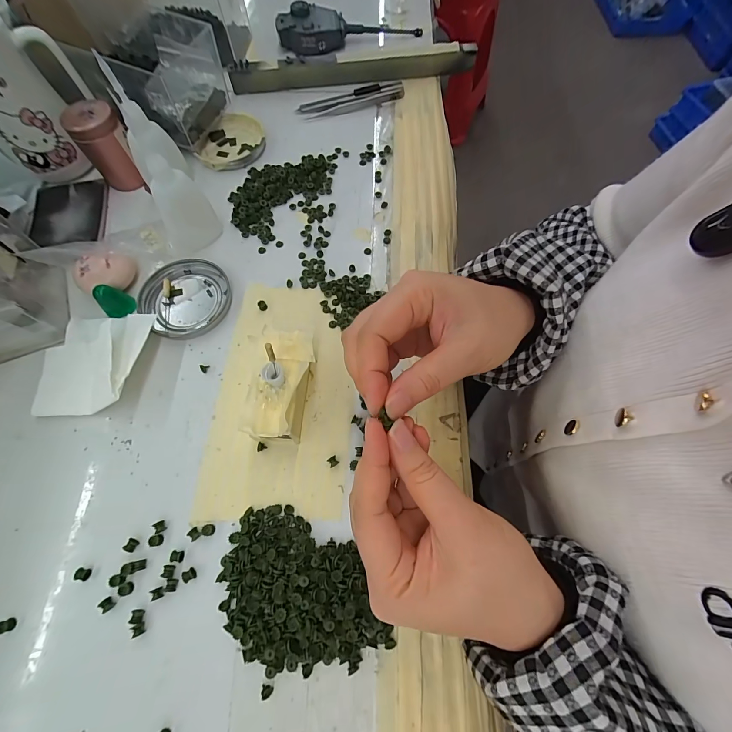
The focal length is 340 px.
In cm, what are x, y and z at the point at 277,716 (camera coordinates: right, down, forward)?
(-5.2, 20.7, 20.0)

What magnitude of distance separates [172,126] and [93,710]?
1.566ft

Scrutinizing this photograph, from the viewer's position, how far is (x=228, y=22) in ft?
1.479

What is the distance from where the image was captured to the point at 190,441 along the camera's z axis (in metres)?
0.262

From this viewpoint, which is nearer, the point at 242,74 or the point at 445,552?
the point at 445,552

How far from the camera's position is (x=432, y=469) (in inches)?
6.50

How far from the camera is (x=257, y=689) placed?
0.204m

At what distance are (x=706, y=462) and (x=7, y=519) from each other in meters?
0.420

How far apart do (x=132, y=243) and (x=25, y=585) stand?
0.275m

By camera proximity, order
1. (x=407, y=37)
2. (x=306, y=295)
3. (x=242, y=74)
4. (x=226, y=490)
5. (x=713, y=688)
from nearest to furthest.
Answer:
(x=713, y=688) < (x=226, y=490) < (x=306, y=295) < (x=242, y=74) < (x=407, y=37)

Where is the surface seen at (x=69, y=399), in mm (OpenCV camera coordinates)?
(-230, 26, 263)

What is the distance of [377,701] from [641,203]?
1.278ft

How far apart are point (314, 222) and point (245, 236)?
7.0 cm

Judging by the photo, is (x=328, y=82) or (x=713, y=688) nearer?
(x=713, y=688)

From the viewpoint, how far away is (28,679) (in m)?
0.207

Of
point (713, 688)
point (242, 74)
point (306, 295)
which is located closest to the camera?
point (713, 688)

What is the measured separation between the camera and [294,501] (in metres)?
0.245

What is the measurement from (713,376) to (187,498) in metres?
0.312

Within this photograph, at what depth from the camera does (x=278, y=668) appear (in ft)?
0.678

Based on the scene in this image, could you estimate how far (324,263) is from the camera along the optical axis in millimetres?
321

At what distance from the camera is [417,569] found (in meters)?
0.153

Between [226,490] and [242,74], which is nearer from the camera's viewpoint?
[226,490]

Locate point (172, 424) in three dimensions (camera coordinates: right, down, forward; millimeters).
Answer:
(-152, 46, 267)
